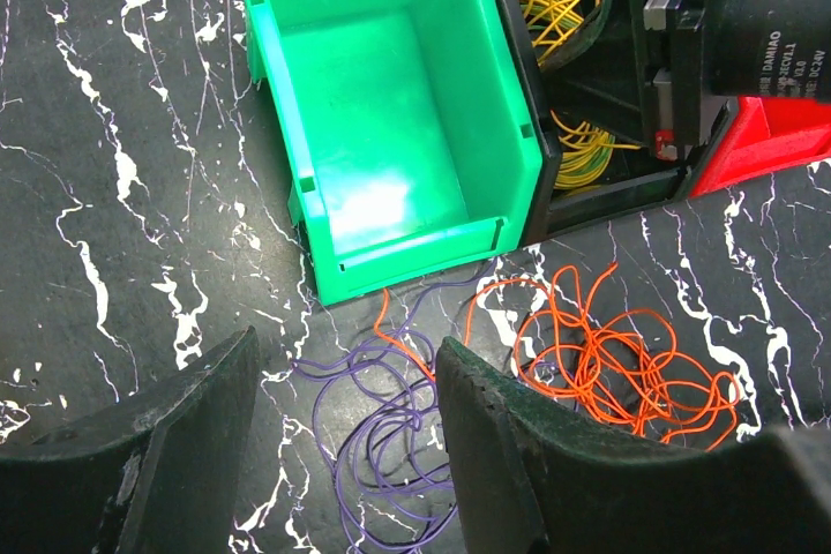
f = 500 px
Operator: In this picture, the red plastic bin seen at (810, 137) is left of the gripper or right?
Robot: Right
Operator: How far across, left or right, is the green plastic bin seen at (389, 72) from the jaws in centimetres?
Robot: 2.7 centimetres to the right
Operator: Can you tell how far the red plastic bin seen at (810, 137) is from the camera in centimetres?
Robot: 31.7 centimetres
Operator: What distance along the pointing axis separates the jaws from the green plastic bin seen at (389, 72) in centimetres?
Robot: 22.1 centimetres
